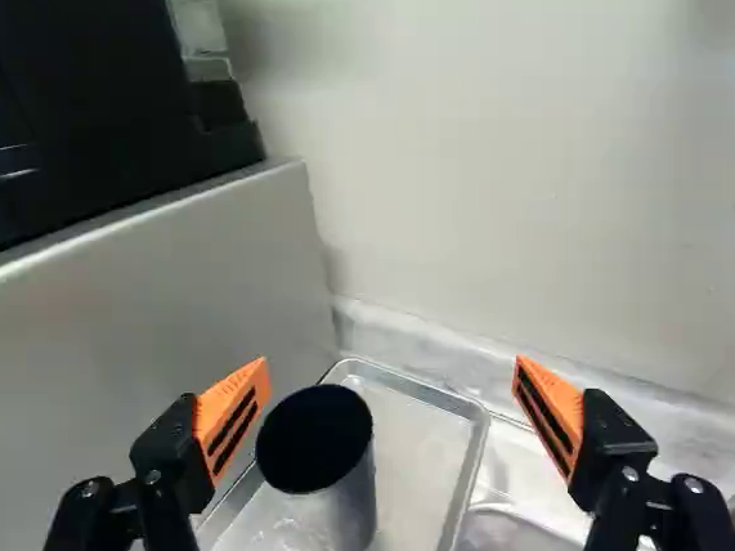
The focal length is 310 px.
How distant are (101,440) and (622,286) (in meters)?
0.456

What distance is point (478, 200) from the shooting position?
0.327m

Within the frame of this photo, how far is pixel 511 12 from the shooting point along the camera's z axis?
0.245 metres

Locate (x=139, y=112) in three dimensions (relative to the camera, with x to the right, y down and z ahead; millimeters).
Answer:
(-154, -110, 223)

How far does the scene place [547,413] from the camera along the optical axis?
13.0 cm

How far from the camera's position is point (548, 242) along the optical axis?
12.20 inches

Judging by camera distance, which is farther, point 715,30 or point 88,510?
point 715,30

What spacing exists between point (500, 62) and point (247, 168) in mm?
239

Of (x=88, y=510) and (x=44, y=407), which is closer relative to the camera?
(x=88, y=510)

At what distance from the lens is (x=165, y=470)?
0.104 m

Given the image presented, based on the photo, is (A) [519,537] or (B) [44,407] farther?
(A) [519,537]

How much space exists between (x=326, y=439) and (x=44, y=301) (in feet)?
0.742

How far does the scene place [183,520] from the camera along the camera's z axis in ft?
0.298

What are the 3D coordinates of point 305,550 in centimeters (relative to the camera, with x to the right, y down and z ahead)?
(-6.3, 27.8, 29.6)

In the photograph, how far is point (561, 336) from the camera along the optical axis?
1.149ft

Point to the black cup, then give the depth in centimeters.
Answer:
[340, 506], 21.7 centimeters

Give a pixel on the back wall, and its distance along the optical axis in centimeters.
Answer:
(545, 166), 28.1 centimeters

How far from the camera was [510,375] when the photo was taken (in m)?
0.380

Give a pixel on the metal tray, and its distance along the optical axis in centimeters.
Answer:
(461, 489), 31.8 centimeters

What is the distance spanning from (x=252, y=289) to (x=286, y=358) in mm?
109
